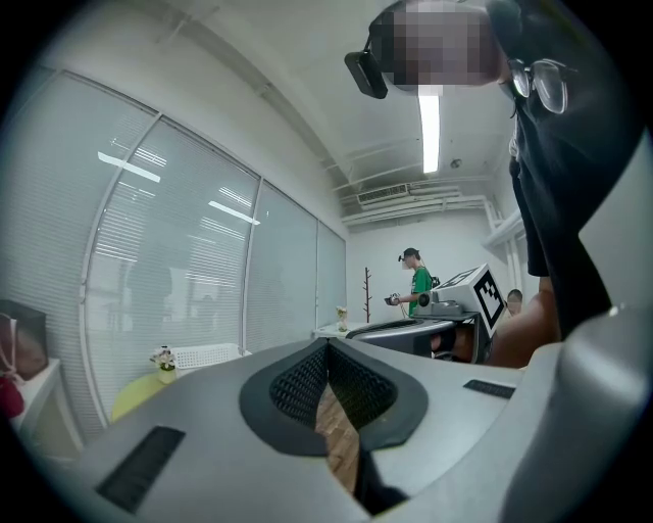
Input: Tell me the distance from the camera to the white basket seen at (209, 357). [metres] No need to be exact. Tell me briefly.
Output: 0.6 m or so.
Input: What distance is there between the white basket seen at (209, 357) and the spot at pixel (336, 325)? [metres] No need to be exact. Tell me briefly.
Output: About 1.7 m apart.
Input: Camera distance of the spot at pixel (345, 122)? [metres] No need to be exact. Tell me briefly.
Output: Roughly 1.6 m from the viewpoint.
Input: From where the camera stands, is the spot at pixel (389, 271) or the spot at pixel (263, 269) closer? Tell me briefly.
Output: The spot at pixel (263, 269) is closest.
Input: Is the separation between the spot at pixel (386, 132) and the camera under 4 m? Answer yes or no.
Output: yes
